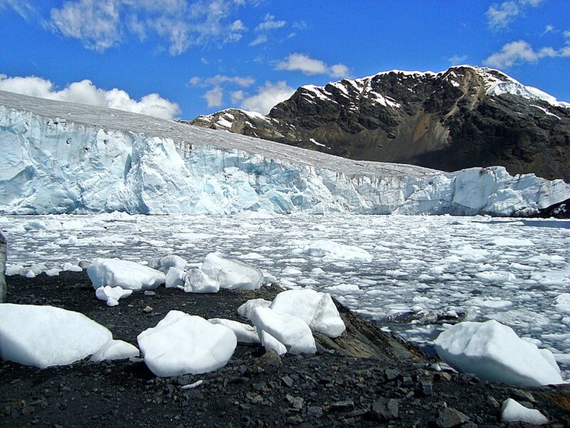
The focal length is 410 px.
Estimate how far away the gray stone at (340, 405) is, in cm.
171.3
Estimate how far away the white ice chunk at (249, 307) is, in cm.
334.9
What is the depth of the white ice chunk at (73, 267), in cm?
527.3
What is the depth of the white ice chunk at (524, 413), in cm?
158.6
